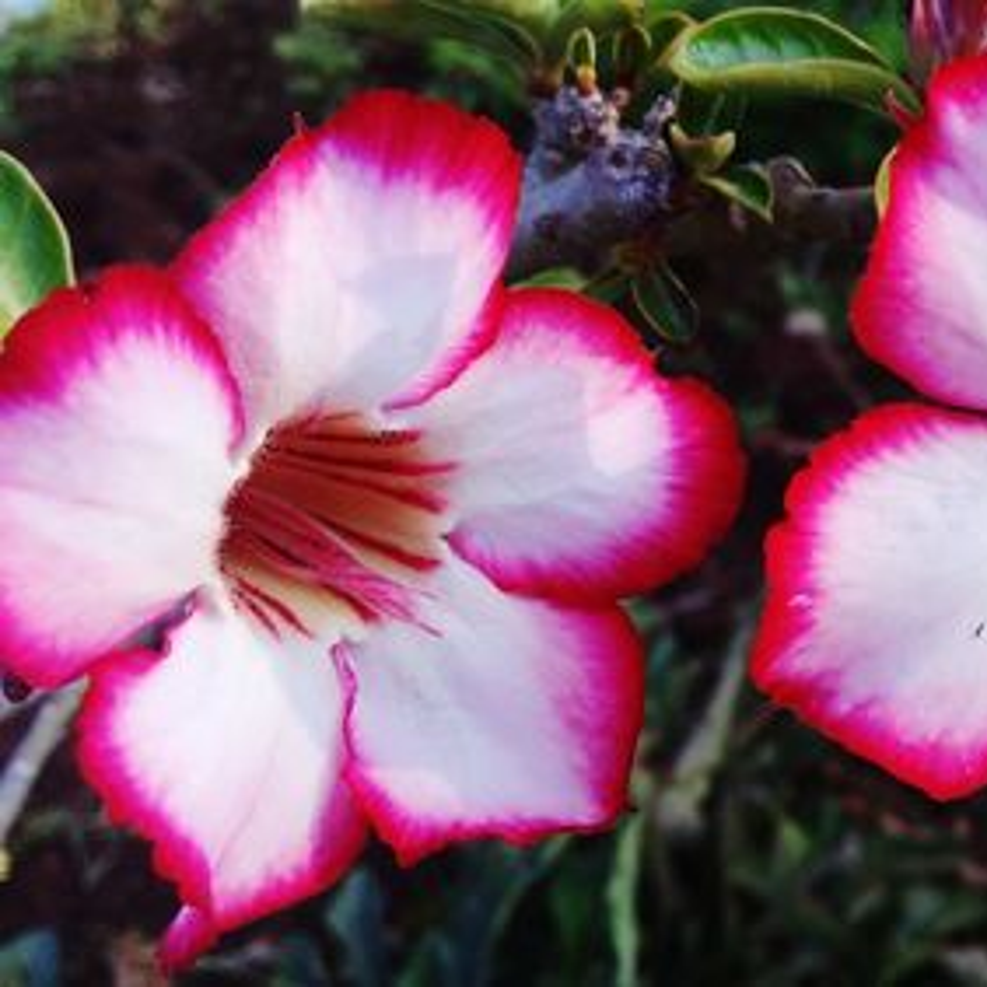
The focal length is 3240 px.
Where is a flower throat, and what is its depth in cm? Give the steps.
Pixel: (334, 526)
Edges: (239, 607), (425, 449)
Span in the image = √((425 − 239)² + (607 − 449)²) = 244 px
Actual span ≈ 1.7 cm
Distance = focal length × actual span ÷ span in the image = 3240 × 1.7 ÷ 244 = 22.6 cm
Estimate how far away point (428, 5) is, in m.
0.230
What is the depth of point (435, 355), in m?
0.207
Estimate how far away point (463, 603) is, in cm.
21.6
